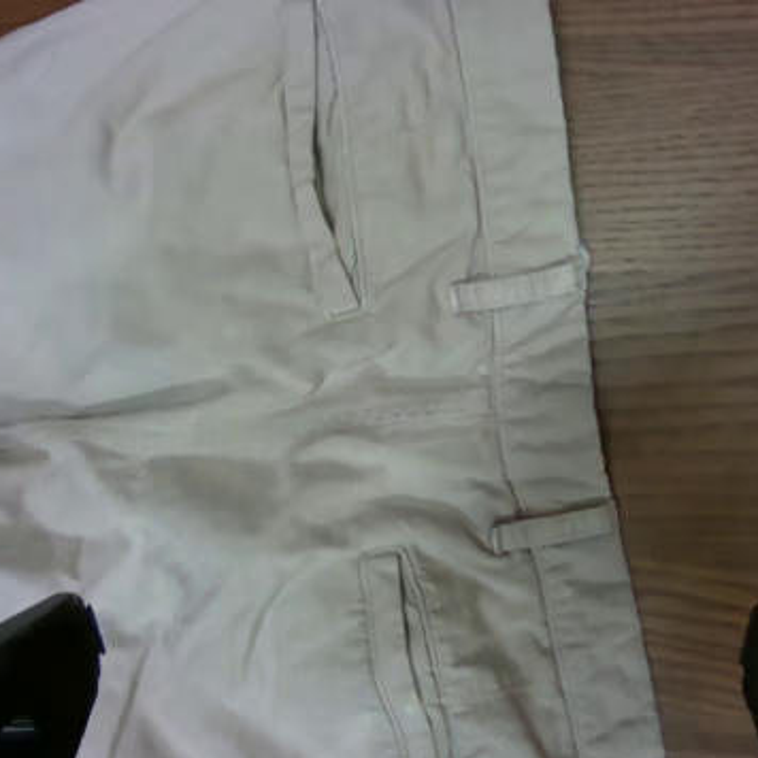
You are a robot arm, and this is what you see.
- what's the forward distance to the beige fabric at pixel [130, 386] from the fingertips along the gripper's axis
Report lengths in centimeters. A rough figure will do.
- 25 centimetres
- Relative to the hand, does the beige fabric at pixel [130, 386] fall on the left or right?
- Left
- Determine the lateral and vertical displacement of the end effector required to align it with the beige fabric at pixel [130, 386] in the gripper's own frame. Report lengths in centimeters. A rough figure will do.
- 15 centimetres to the left and 8 centimetres down
